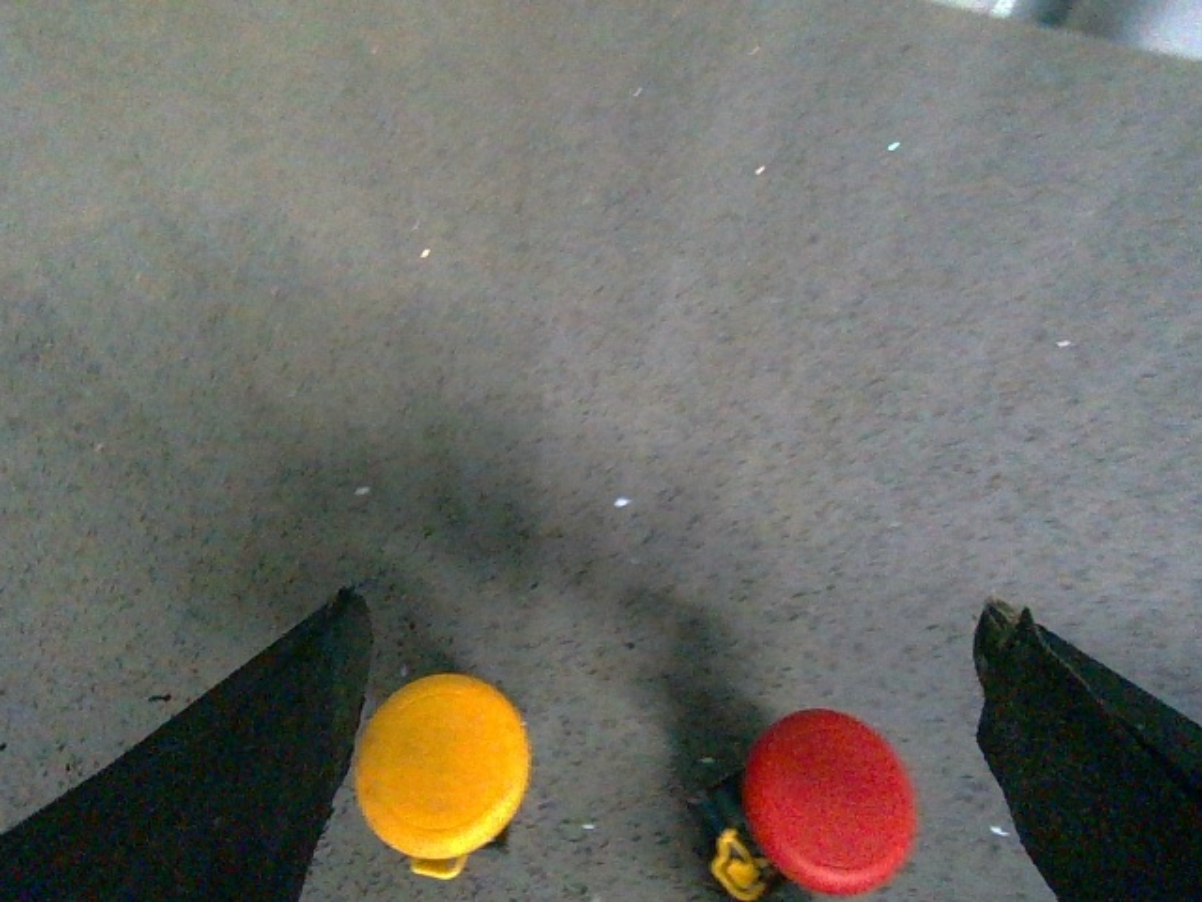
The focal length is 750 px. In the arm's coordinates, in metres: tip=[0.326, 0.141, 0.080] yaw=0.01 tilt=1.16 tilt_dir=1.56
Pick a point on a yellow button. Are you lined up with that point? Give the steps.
Yellow button: at (444, 767)
Where the gripper would land if lowered vertically: (589, 825)
Error right in the image ~ -0.035 m
Error up in the image ~ -0.002 m
Image right, in the arm's axes = (cos(yaw), sin(yaw)) = (cos(0.01), sin(0.01)) = (1.000, 0.010)
Image up, in the arm's axes = (-sin(yaw), cos(yaw)) = (-0.010, 1.000)
Move = error right * image right + error up * image up = -0.035 * (1.000, 0.010) + (-0.002) * (-0.010, 1.000) = (-0.035, -0.002) m
New position = tip + move = (0.326, 0.141) + (-0.035, -0.002) = (0.291, 0.139) m
Distance to move = sqrt((-0.035)**2 + (-0.002)**2) = 0.035 m
Lined up (within 0.02 m)? 0.035 >= 0.02, so no
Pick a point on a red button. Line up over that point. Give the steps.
Red button: at (829, 801)
Where the gripper would land if lowered vertically: (589, 825)
Error right in the image ~ 0.047 m
Error up in the image ~ -0.005 m (measured parallel to the ground, though from here the point appears above the landing spot)
Image right, in the arm's axes = (cos(yaw), sin(yaw)) = (cos(0.01), sin(0.01)) = (1.000, 0.010)
Image up, in the arm's axes = (-sin(yaw), cos(yaw)) = (-0.010, 1.000)
Move = error right * image right + error up * image up = 0.047 * (1.000, 0.010) + (-0.005) * (-0.010, 1.000) = (0.047, -0.005) m
New position = tip + move = (0.326, 0.141) + (0.047, -0.005) = (0.373, 0.136) m
Distance to move = sqrt(0.047**2 + (-0.005)**2) = 0.047 m
Lined up before the move (within 0.02 m)? 0.047 >= 0.02, so no
